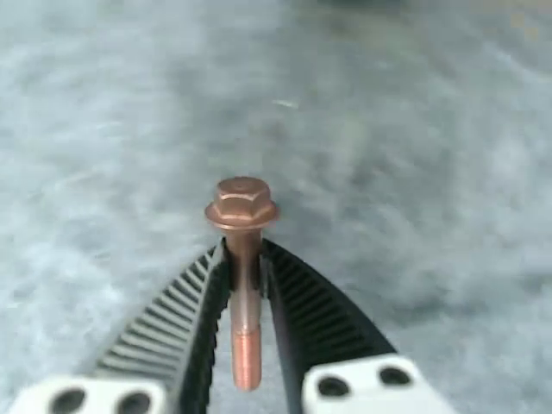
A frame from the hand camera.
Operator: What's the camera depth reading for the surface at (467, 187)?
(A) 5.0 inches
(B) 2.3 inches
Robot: A
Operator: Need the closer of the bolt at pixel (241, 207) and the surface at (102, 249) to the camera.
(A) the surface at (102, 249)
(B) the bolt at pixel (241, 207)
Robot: B
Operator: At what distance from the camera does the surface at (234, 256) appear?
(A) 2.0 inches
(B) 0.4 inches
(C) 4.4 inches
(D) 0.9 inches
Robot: C
